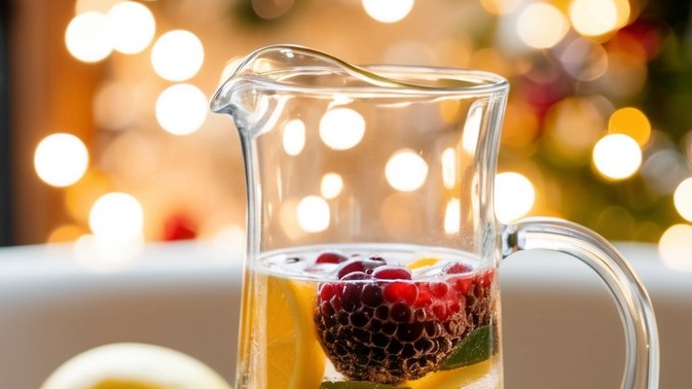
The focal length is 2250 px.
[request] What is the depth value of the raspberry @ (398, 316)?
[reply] Around 68.7 cm.
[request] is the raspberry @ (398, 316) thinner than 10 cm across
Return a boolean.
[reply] True
